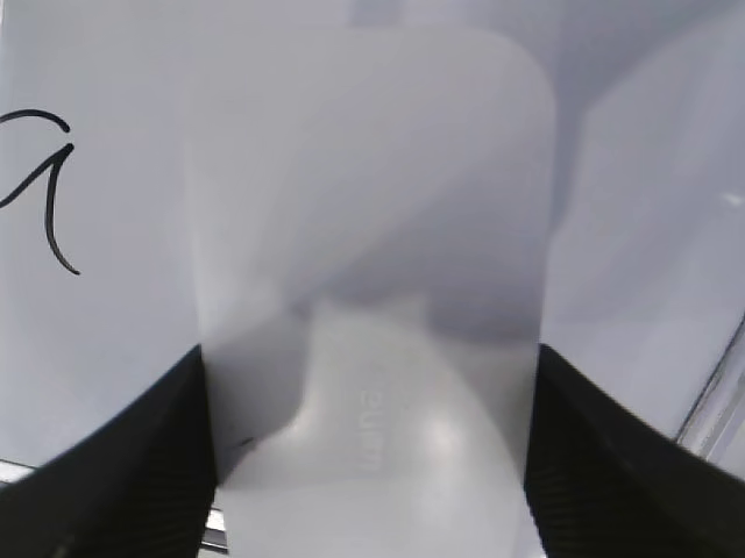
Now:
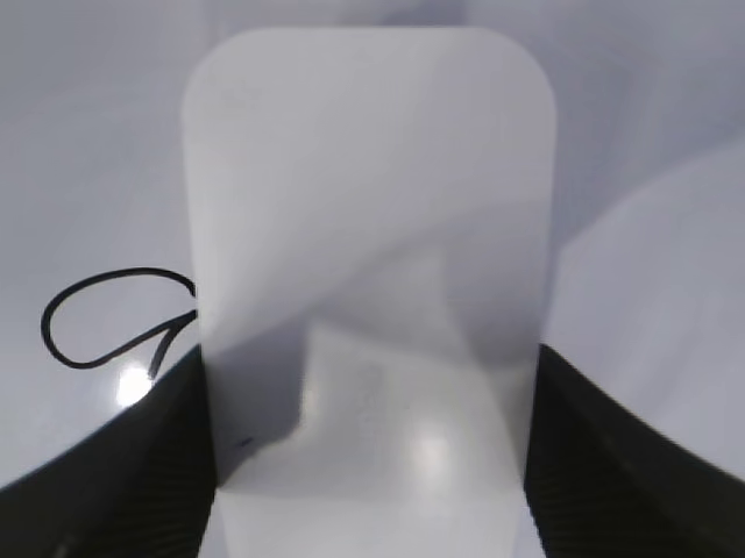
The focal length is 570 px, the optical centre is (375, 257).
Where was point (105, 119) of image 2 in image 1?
out of view
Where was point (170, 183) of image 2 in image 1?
[34, 38]
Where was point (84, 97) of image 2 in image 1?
out of view
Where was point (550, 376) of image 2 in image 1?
on the gripper
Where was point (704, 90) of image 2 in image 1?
out of view
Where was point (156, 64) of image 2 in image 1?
out of view
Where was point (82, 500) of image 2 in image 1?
on the gripper
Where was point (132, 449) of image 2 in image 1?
on the gripper
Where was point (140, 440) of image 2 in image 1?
on the gripper
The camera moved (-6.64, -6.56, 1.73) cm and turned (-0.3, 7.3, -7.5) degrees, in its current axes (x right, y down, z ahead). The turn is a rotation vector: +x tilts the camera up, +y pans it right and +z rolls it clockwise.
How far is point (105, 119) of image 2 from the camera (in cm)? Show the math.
Same point in image 1: out of view, so can't triangulate
Estimated depth ~ 14.5 cm
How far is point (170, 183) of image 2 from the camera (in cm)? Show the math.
Same point in image 1: (34, 38)
Lens distortion: small
Corrected for the turn = (34, 38) rotated by (0.3, -7.3, 7.5) degrees = (-38, -36)
Parallax in y = -36 - 183 = -219 px
Pixels from centre = -36 - 257 = -293 px
Depth = (focal length * move down - pixels from centre * move ahead) / parallax = (570 * (-6.56) - (-293) * 1.73) / (-219) = (-3739.2 - (-506.89)) / (-219) = -3232.31 / (-219) = 14.8 cm
